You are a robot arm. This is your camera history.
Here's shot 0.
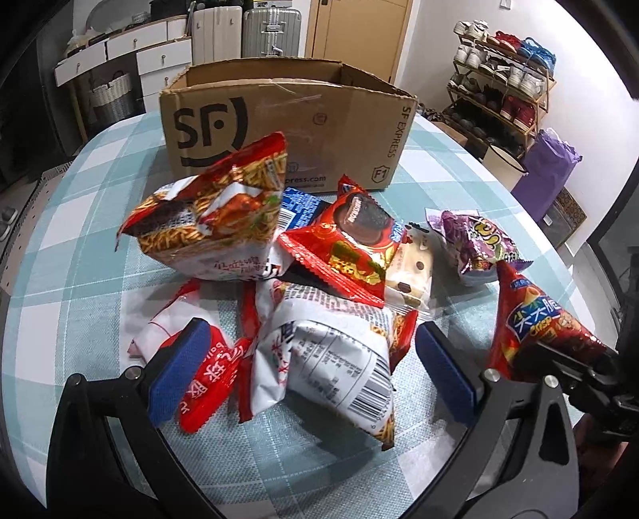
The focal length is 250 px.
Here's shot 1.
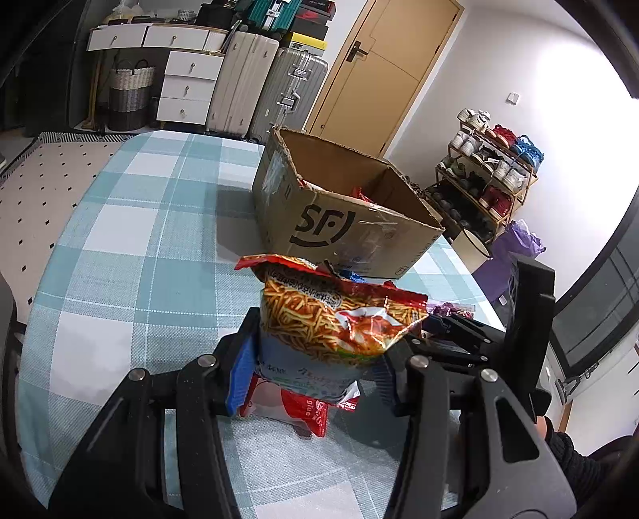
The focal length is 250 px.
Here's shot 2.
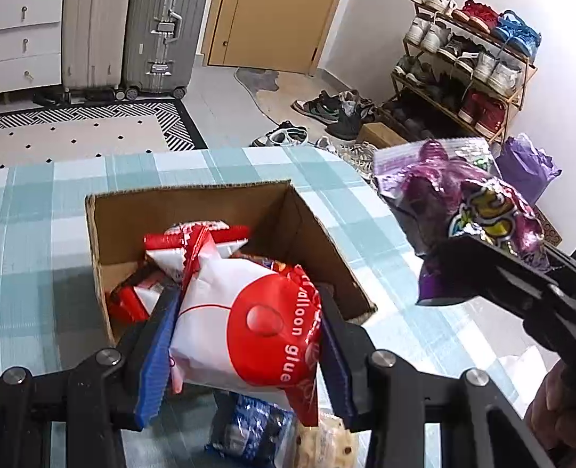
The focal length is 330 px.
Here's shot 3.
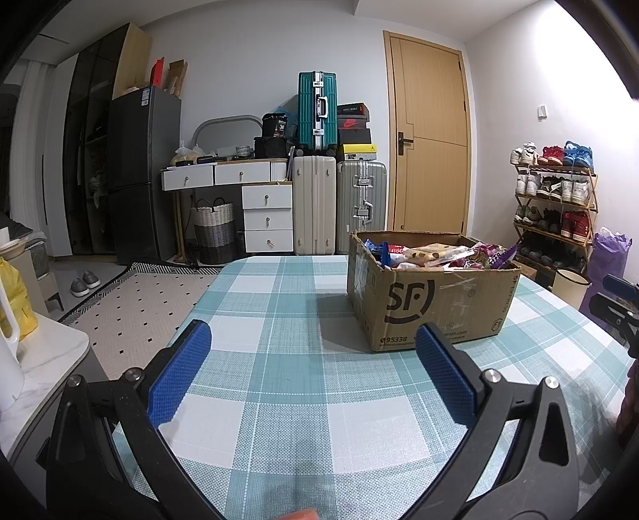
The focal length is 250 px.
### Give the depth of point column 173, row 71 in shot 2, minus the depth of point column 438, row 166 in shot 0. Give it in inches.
55.5 in.

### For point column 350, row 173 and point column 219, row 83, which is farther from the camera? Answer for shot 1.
Point column 219, row 83.

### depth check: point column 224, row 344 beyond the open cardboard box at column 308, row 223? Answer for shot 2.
No.

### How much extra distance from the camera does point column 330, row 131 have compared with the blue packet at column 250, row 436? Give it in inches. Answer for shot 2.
76.5 in.

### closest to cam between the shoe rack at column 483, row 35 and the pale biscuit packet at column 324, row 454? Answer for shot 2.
The pale biscuit packet.

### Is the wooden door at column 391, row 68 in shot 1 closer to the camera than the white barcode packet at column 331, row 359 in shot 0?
No.

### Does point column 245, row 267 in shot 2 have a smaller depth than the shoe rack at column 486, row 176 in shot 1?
Yes.

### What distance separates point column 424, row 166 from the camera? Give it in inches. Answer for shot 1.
107.4 in.

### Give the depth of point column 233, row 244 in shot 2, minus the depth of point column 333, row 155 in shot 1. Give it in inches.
-3.1 in.

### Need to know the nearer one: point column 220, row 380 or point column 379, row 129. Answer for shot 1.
Point column 220, row 380.

